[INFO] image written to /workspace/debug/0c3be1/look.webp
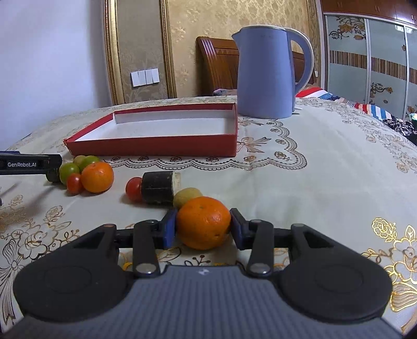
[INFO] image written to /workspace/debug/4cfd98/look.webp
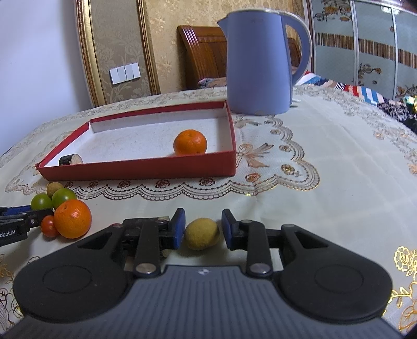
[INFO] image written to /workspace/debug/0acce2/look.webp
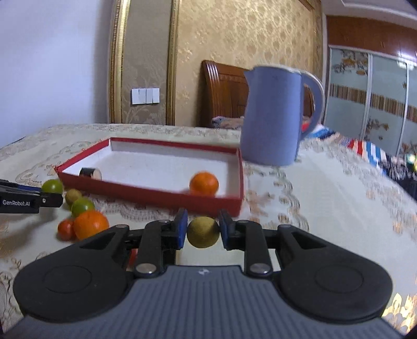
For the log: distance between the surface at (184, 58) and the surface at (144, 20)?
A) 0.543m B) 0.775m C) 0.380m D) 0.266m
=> C) 0.380m
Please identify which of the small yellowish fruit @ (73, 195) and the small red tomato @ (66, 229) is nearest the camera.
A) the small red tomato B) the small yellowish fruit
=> A) the small red tomato
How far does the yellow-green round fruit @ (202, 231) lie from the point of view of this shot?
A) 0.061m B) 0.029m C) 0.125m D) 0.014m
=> C) 0.125m
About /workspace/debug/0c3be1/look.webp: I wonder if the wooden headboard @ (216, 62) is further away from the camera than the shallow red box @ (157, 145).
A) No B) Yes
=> B) Yes
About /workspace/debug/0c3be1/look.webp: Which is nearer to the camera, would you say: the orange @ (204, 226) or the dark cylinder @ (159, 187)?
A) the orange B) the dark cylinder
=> A) the orange
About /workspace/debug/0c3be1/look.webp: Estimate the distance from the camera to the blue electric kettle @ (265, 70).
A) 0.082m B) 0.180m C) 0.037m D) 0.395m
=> D) 0.395m
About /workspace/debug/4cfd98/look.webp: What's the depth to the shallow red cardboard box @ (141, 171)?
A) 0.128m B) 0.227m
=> B) 0.227m
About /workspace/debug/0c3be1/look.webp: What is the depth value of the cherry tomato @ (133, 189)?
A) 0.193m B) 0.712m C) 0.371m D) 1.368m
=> A) 0.193m
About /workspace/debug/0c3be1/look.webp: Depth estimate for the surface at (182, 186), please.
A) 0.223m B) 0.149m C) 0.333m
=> A) 0.223m
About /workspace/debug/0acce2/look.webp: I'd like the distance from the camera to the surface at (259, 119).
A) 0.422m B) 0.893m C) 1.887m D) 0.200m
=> A) 0.422m
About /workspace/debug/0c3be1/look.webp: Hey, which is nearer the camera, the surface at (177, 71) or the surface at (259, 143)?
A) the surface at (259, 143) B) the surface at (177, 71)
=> A) the surface at (259, 143)
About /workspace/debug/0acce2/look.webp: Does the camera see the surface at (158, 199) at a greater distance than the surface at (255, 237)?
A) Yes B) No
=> A) Yes
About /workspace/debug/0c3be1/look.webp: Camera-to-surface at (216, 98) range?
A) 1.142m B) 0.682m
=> B) 0.682m
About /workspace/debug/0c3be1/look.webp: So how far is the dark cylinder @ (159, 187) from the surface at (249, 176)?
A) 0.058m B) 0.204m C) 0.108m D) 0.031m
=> C) 0.108m
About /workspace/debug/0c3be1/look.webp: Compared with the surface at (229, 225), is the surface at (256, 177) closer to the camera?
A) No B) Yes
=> A) No
